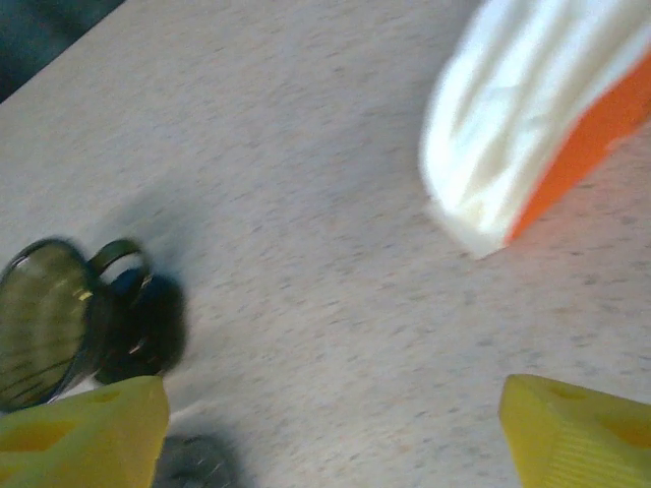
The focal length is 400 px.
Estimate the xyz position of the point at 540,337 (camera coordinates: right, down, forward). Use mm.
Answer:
(109, 45, 201)

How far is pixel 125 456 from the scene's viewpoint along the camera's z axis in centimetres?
7.6

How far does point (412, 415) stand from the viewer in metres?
0.215

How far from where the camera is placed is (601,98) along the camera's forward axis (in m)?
0.145

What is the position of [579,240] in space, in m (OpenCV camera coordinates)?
(0.131, -0.004, 0.205)

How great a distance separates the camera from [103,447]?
69 mm

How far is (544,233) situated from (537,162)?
0.207 ft

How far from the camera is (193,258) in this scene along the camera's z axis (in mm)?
306

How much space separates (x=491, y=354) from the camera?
208 millimetres

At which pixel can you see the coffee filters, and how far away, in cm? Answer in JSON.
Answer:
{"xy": [519, 113], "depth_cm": 16.0}

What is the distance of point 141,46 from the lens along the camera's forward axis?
408 mm

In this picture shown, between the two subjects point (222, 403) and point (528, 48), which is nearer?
point (528, 48)

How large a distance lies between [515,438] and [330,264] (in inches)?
7.04

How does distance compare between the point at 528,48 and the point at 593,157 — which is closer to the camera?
the point at 528,48

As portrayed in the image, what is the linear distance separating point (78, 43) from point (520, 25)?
19.73 inches

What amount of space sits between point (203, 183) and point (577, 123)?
0.853ft

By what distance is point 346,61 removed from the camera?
296 mm

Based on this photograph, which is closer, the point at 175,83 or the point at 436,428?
the point at 436,428
